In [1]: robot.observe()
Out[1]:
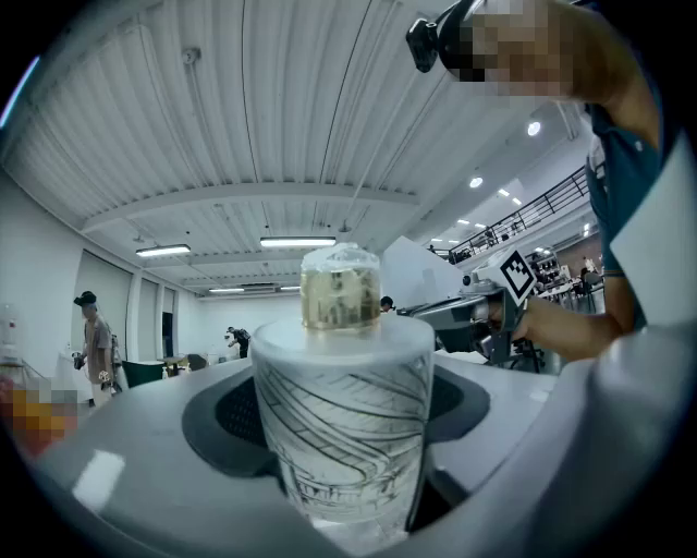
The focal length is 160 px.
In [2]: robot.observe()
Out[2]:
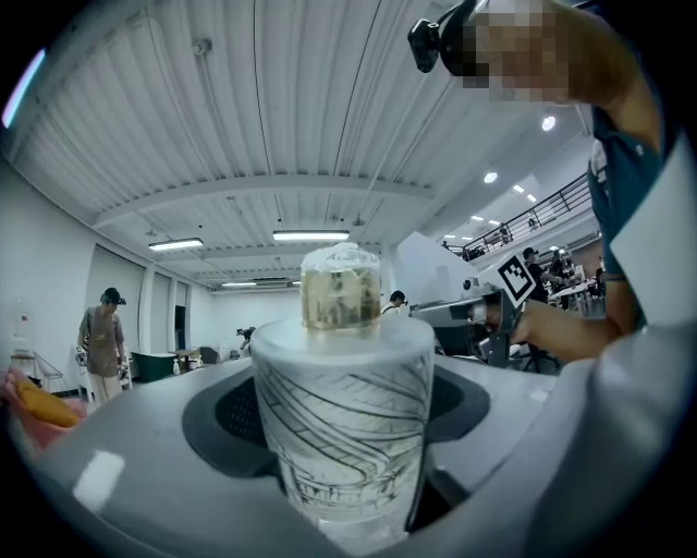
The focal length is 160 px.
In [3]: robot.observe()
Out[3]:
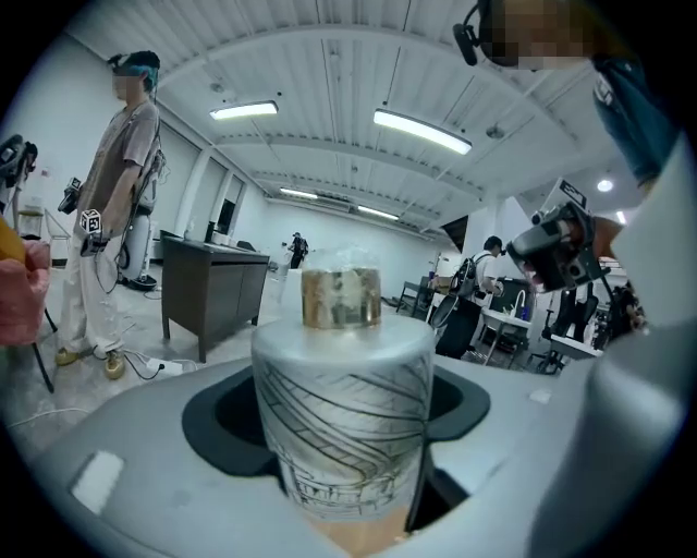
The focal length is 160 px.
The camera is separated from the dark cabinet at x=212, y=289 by 0.85 m.
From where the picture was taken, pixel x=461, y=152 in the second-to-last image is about 1.44 m away.
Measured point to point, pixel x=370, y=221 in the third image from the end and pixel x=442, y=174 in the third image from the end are 1.43 m apart.
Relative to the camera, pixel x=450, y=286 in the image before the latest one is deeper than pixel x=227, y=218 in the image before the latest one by 1.42 m.
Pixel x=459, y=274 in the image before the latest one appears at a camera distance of 4.87 m.
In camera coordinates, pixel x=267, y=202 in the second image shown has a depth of 2.08 m.
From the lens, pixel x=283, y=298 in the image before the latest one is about 5.54 m away.
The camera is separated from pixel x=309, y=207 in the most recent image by 5.03 m.
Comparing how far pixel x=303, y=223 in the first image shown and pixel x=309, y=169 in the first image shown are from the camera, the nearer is pixel x=309, y=169 in the first image shown.
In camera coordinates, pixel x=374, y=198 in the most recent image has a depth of 4.29 m.
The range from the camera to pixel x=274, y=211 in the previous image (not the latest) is 2.32 m.
